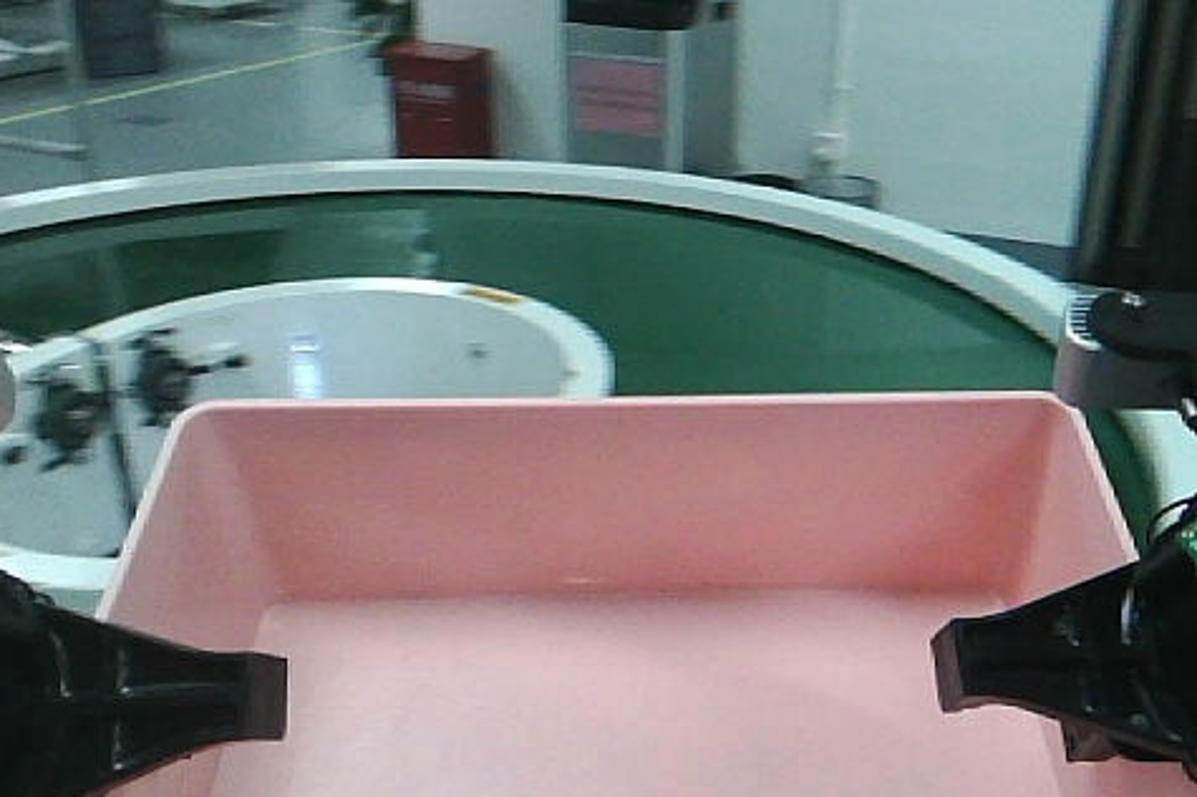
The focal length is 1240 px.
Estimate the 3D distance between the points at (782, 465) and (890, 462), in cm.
4.1
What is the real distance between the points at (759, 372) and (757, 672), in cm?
85.1
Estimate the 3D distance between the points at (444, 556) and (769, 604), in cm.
13.1
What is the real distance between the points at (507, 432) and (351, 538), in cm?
8.2
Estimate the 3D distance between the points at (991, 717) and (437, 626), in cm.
21.7
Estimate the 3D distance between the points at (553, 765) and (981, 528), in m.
0.19
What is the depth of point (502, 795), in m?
0.44
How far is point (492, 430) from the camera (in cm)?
44.7
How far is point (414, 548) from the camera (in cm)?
48.3
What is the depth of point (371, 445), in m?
0.45
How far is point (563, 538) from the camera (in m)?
0.48
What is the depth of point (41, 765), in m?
0.29
